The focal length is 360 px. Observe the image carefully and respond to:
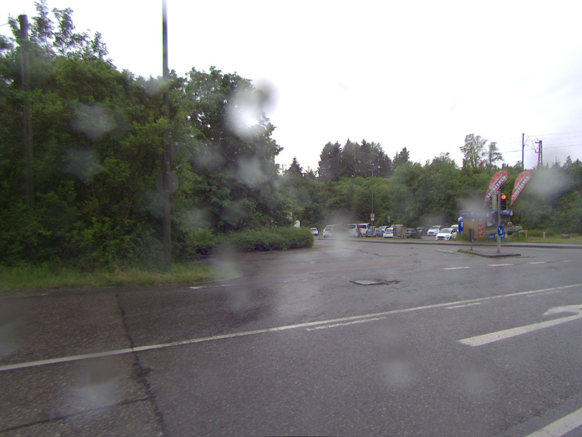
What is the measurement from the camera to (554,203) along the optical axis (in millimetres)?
49068

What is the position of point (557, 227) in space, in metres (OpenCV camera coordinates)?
(35.67, 1.12, 46.93)

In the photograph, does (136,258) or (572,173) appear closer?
(136,258)

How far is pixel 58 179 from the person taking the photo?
858 cm

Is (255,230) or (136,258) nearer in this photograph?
(136,258)

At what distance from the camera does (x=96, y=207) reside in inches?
356

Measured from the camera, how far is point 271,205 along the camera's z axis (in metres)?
28.8

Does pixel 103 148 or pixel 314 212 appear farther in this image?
pixel 314 212

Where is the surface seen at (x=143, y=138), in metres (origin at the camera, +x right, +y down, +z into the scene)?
(-3.46, -1.79, 8.48)

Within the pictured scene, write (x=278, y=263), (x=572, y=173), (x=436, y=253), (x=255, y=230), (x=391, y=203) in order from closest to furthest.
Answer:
1. (x=278, y=263)
2. (x=436, y=253)
3. (x=255, y=230)
4. (x=572, y=173)
5. (x=391, y=203)

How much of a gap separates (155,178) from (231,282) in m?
3.36

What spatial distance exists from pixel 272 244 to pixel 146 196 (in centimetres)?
1424

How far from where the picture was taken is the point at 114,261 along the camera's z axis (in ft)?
29.1

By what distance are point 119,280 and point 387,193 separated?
6244 centimetres

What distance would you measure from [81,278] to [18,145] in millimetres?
4212

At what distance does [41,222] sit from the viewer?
8.61 m

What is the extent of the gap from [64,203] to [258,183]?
1719cm

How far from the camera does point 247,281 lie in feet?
30.1

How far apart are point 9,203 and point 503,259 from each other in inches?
701

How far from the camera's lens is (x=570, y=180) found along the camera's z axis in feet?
167

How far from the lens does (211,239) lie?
22228mm

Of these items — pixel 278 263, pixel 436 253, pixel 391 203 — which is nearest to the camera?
pixel 278 263

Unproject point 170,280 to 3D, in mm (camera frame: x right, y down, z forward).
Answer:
(-2916, 1445, 8753)
